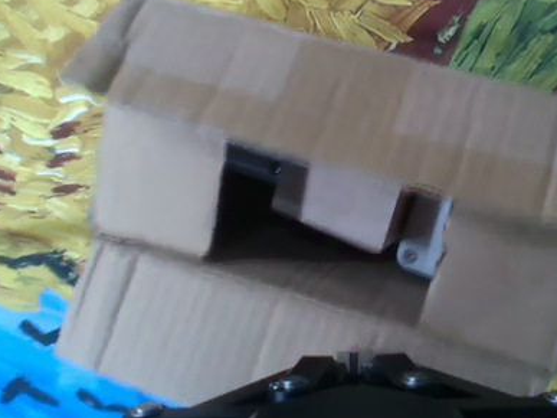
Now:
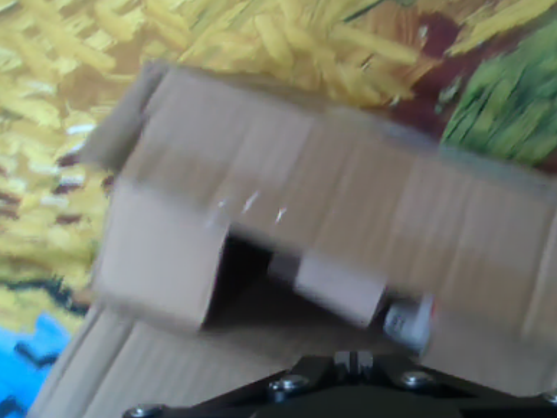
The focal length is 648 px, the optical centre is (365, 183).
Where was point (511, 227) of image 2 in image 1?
[520, 125]
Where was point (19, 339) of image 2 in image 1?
[23, 317]
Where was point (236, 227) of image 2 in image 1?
[232, 141]
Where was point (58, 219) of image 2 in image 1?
[55, 191]
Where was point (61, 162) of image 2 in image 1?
[55, 134]
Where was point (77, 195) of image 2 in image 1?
[73, 165]
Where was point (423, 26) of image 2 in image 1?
out of view
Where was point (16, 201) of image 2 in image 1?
[12, 175]
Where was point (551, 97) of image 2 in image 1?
[554, 30]
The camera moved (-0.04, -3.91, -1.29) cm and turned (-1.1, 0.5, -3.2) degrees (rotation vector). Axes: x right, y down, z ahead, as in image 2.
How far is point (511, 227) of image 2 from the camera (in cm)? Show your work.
Same point in image 1: (520, 125)
Lens distortion: small
With the camera's turn undone = (520, 125) rotated by (1.1, -0.5, 3.2) degrees = (518, 121)
Disparity in y = 121 - 227 = -106 px
Pixels from centre = 121 - 183 = -62 px
Depth = (focal length × move down - pixels from centre × move ahead) / disparity = (648 × (-3.91) - (-62) × (-1.29)) / (-106) = (-2533.68 - 79.98) / (-106) = -2613.66 / (-106) = 24.7 cm
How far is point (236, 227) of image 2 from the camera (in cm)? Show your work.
Same point in image 1: (232, 141)
Lens distortion: small
With the camera's turn undone = (232, 141) rotated by (1.1, -0.5, 3.2) degrees = (229, 121)
Disparity in y = 121 - 227 = -106 px
Pixels from centre = 121 - 183 = -62 px
Depth = (focal length × move down - pixels from centre × move ahead) / disparity = (648 × (-3.91) - (-62) × (-1.29)) / (-106) = (-2533.68 - 79.98) / (-106) = -2613.66 / (-106) = 24.7 cm
